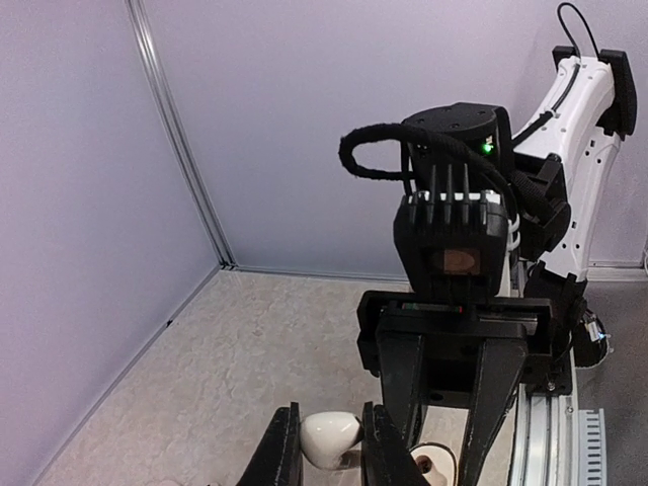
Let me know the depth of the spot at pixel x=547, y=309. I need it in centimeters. 14.4 centimeters
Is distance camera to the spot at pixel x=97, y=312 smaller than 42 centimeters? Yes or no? no
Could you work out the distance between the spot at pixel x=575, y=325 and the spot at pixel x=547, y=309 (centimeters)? 33.6 centimeters
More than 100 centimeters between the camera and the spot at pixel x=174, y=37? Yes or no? no
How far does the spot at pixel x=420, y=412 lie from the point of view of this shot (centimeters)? 14.2 centimeters
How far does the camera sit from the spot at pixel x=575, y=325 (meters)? 0.382 meters
